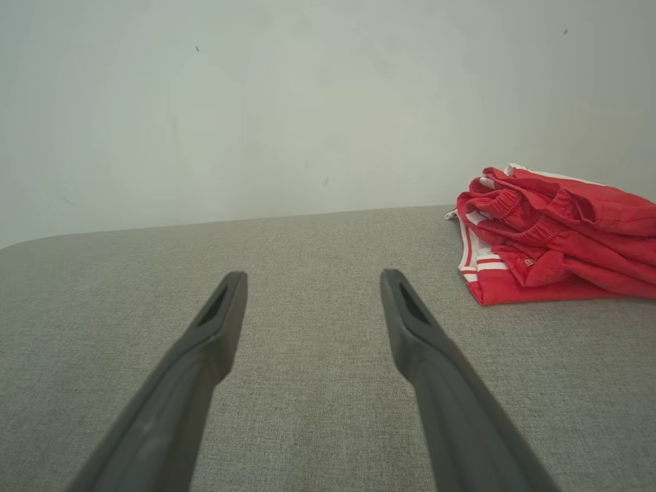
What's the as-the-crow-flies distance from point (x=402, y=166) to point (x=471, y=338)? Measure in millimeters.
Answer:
377
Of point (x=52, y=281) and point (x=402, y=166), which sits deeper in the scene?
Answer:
point (x=402, y=166)
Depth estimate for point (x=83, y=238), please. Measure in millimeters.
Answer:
495
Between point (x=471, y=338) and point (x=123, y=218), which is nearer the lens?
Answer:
point (x=471, y=338)
